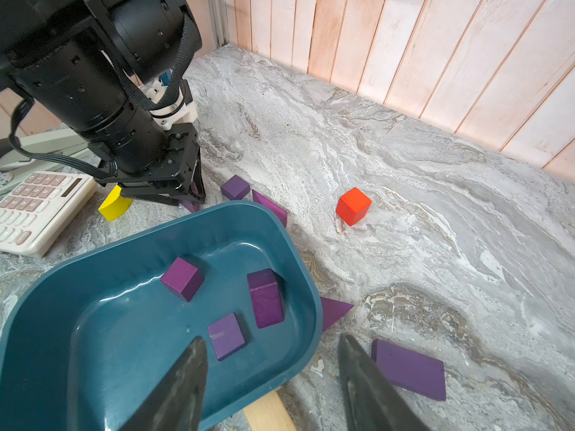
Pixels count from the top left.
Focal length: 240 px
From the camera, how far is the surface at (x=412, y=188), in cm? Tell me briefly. Roughly 37.6 centimeters from the viewpoint.
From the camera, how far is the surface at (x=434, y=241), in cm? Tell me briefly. Roughly 32.5 centimeters from the viewpoint.
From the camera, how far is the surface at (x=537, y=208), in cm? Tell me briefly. Roughly 36.1 centimeters from the viewpoint.
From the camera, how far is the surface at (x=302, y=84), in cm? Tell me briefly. Roughly 54.4 centimeters from the viewpoint.
